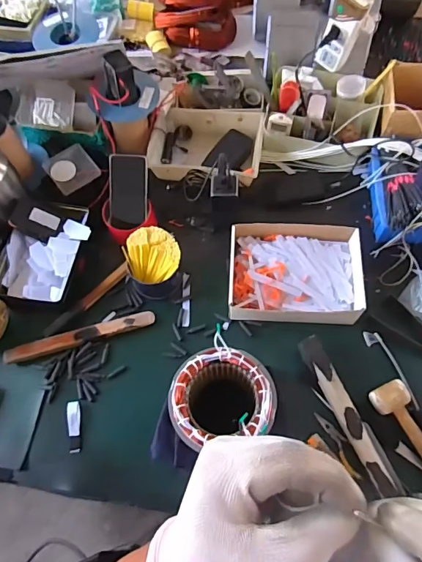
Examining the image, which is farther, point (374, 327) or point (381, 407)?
point (374, 327)

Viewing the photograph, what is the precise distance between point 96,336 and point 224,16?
93.5 cm

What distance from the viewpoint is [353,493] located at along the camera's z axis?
217mm

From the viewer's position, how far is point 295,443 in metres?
0.232

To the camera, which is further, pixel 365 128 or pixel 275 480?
pixel 365 128

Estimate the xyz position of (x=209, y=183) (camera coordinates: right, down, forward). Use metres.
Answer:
(-0.004, -0.192, 0.832)

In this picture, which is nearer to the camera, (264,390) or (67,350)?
(264,390)

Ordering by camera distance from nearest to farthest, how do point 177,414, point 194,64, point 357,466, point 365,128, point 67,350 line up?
point 177,414, point 357,466, point 67,350, point 365,128, point 194,64

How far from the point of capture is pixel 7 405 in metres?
0.770

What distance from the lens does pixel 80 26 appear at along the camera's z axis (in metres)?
0.984

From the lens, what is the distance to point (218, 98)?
1.049m

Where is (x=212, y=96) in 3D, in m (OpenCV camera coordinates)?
(0.003, -0.454, 1.042)

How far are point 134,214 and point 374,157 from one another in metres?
0.513

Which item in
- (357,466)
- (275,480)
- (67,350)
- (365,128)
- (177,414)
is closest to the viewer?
(275,480)

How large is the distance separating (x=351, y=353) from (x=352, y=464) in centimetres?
19.5

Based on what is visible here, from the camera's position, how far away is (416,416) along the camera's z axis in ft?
2.417

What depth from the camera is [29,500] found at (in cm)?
147.8

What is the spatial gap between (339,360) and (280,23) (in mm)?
749

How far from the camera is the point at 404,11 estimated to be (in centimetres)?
112.2

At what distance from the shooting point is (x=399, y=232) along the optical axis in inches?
31.71

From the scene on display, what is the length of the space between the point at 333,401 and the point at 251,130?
0.615m

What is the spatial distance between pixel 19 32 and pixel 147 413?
1051 mm

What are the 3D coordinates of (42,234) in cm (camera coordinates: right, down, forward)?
(-34.1, -9.4, 86.2)
